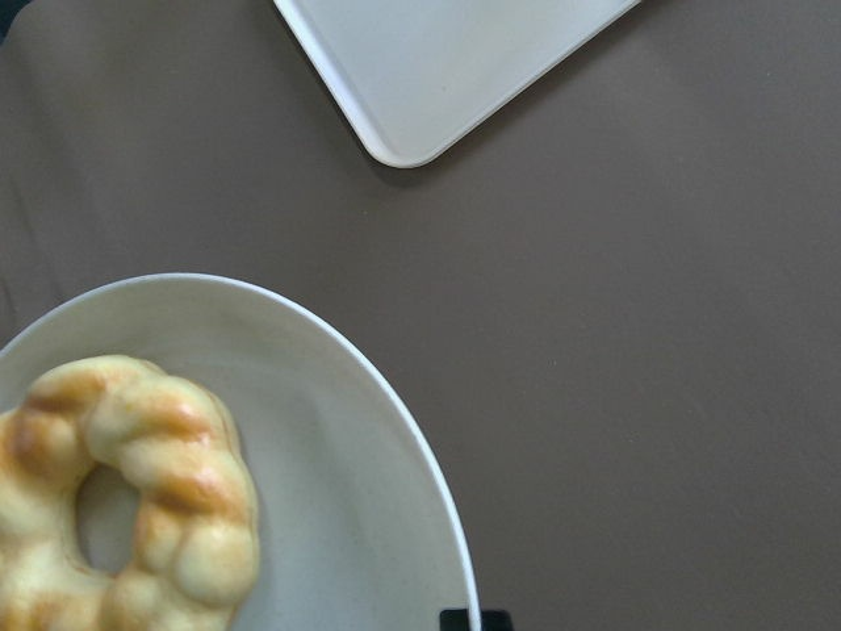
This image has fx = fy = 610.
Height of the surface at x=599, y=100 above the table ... 0.0 in
